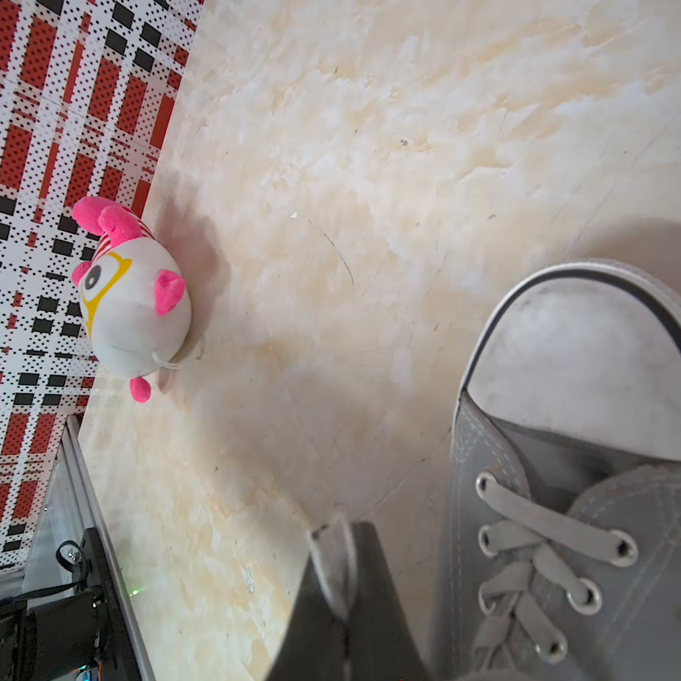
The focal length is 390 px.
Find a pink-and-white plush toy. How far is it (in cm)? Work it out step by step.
Location: (136, 308)
Opposite edges: (81, 309), (183, 279)
Apparent span = sqrt((183 - 81)^2 + (309 - 279)^2) = 106 px
Physical span ≈ 9.4 cm
Depth = focal length * physical span / apparent span = 390 * 9.4 / 106 = 34.6 cm
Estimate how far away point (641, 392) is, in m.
0.110
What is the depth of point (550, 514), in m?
0.116
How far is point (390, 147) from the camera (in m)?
0.237
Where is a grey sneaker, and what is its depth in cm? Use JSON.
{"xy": [599, 572], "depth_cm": 11.0}
